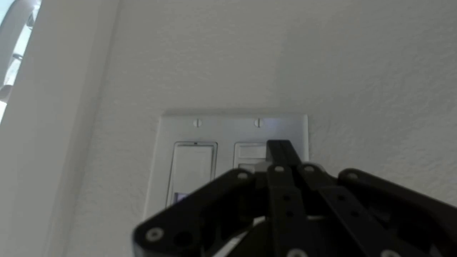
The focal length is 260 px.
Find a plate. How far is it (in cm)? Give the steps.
Location: (226, 130)
Opposite edges: (151, 168), (300, 114)
Apparent span = sqrt((300 - 151)^2 + (168 - 114)^2) = 158 px
True span ≈ 11.7 cm
Depth = focal length * true span / apparent span = 260 * 11.7 / 158 = 19.3 cm
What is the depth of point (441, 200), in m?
0.161
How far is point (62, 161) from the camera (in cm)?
20.6
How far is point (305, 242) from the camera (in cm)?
7.4
